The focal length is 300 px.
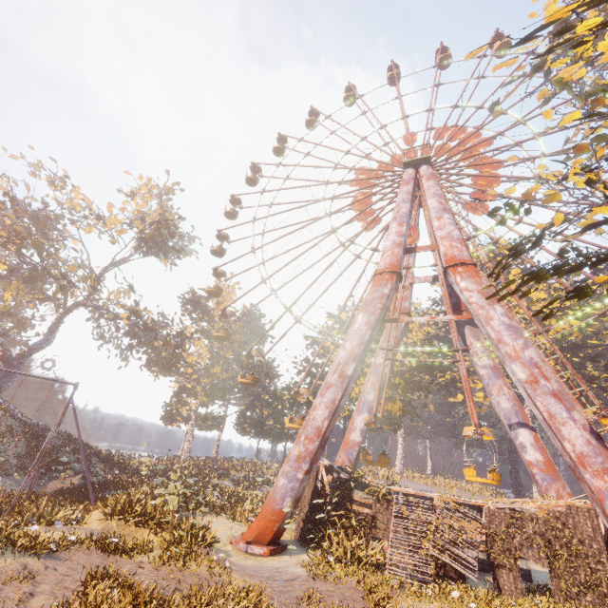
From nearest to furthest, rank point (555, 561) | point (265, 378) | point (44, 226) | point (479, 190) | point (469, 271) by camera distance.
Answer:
point (555, 561) < point (469, 271) < point (479, 190) < point (44, 226) < point (265, 378)

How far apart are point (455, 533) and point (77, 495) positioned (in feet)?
75.3

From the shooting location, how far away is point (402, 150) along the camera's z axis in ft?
94.0

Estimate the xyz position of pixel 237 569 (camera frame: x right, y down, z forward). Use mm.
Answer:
(-2298, 9110, 10430)

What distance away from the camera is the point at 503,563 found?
12547mm

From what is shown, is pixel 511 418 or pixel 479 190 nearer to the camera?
pixel 511 418

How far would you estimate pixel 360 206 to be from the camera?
90.0ft

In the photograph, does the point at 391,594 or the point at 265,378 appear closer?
the point at 391,594

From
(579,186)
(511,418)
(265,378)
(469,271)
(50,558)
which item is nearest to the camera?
(579,186)

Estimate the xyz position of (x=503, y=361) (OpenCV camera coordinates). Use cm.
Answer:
(989, 286, 1511)

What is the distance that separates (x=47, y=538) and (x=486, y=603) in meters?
14.5

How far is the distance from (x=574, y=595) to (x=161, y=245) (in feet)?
140

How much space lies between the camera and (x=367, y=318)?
60.1 feet

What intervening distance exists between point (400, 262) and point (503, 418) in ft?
38.8

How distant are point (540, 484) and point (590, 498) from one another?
6.94 metres

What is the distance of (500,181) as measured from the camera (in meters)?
25.1

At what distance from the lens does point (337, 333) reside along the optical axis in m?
33.3

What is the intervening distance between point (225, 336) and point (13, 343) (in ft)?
141

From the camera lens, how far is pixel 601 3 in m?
4.73

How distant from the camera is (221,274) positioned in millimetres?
31781

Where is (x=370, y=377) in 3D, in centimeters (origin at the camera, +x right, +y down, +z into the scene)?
(506, 564, 2330)

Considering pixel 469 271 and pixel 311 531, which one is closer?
pixel 311 531

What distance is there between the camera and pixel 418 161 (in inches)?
992
